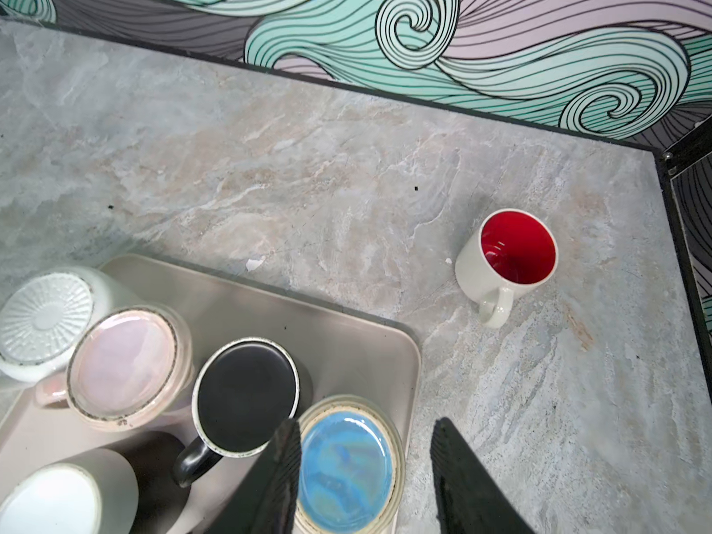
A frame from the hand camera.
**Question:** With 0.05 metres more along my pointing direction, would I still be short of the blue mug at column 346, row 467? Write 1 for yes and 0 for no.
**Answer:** 1

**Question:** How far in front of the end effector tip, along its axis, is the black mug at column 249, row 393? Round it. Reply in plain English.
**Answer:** The approach-axis offset between the TCP and the black mug at column 249, row 393 is 10 centimetres.

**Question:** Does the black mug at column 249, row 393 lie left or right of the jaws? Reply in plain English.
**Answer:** Relative to my fingers, the black mug at column 249, row 393 is on my left.

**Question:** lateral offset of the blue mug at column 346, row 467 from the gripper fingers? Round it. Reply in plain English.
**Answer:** Lining my fingers up with the blue mug at column 346, row 467 takes a sideways move of 1 centimetre to the left.

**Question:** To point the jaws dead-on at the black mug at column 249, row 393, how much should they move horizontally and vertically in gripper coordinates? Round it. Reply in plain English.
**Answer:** In the tool frame, pointing the fingers straight at the black mug at column 249, row 393 calls for a shift of 9 centimetres to the left and 10 centimetres down.

